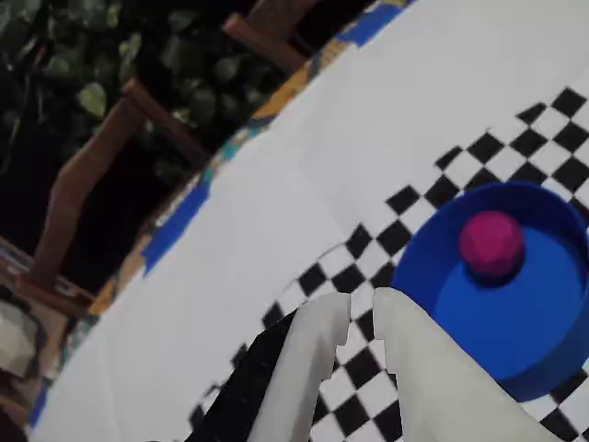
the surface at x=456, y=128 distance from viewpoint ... 0.32 metres
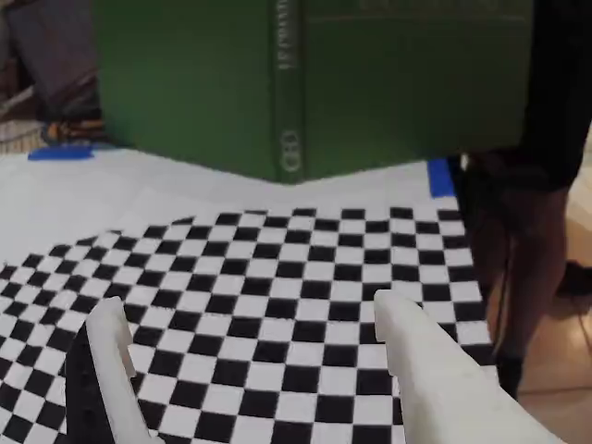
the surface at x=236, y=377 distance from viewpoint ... 0.27 metres
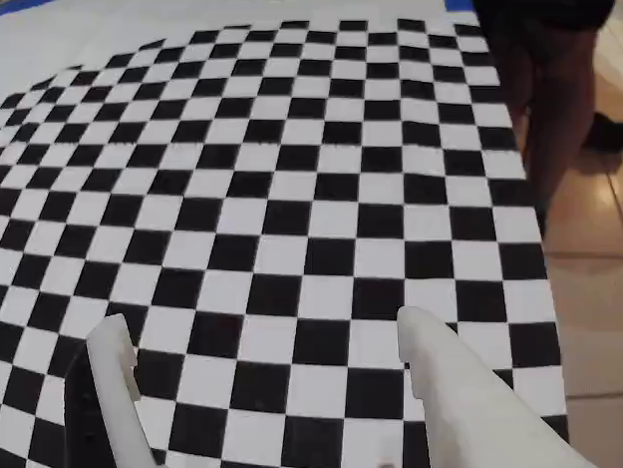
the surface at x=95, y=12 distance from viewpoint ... 0.40 metres
